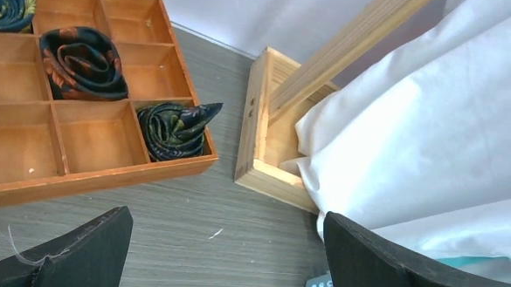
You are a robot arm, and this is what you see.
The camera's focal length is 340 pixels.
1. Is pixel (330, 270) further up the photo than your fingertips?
No.
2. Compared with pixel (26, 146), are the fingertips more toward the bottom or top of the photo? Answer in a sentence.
The fingertips are closer to the bottom edge than pixel (26, 146).
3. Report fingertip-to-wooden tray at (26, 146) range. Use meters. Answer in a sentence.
It's 0.310 m.
